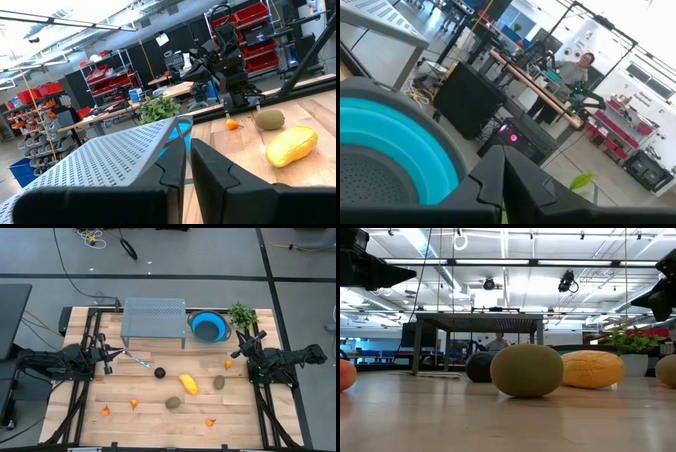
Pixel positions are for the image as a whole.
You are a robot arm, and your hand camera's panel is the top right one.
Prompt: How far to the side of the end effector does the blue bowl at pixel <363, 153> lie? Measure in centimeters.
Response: left by 16.3 cm

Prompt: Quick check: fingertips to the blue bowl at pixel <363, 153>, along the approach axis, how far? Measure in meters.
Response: approximately 0.176 m

